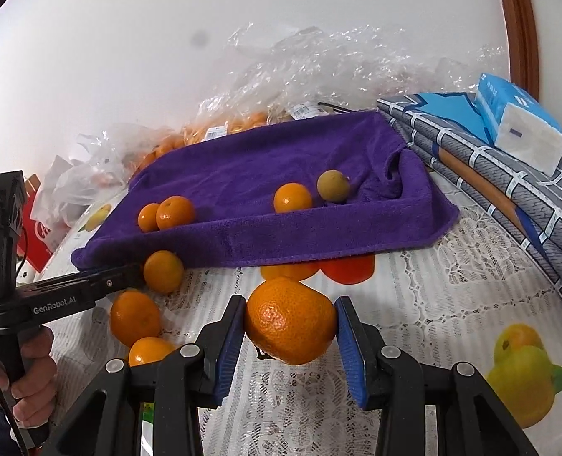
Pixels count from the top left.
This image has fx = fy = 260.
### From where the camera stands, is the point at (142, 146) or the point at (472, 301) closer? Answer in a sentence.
The point at (472, 301) is closer to the camera.

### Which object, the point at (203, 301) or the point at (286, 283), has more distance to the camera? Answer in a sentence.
I'd go with the point at (203, 301).

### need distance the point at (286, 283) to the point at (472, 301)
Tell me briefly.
Close to 116 mm.

